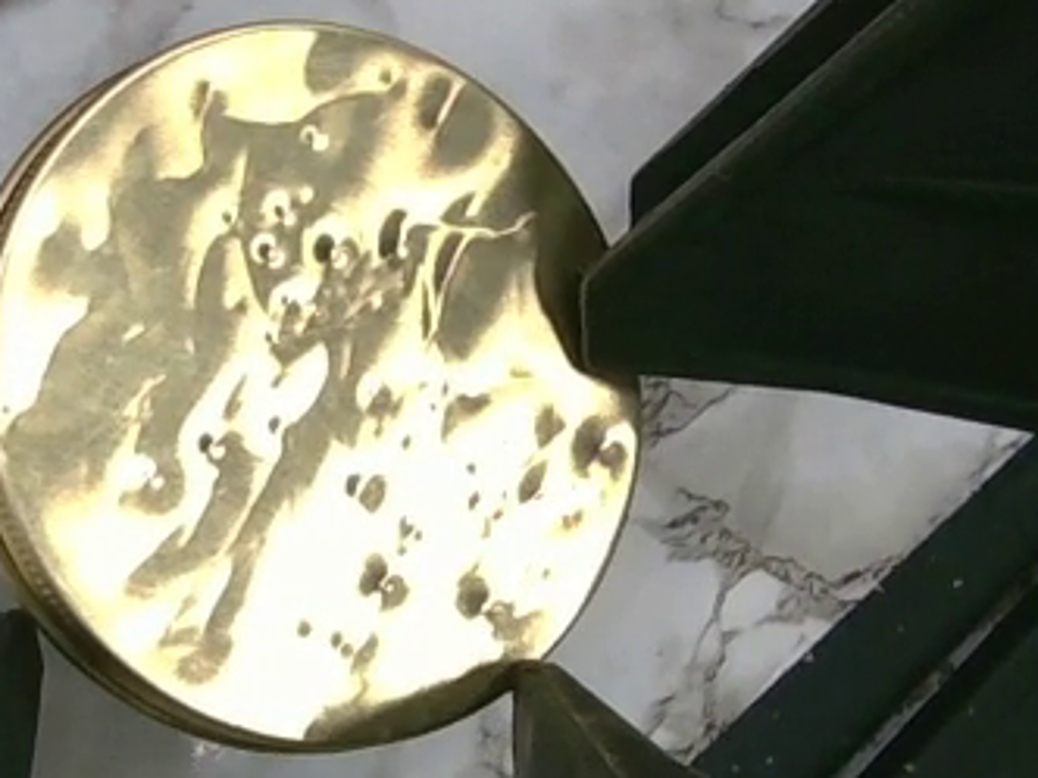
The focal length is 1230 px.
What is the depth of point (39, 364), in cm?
12.4
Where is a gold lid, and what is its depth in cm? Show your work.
Location: (298, 467)
Edge pixels: (216, 36), (366, 742)
Apparent span = √((366 - 216)² + (742 - 36)²) = 722 px
Real span ≈ 7.9 cm
Distance from the camera = focal length × real span / apparent span = 1230 × 7.9 / 722 = 13.5 cm
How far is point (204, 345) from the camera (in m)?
0.13
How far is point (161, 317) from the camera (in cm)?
12.9
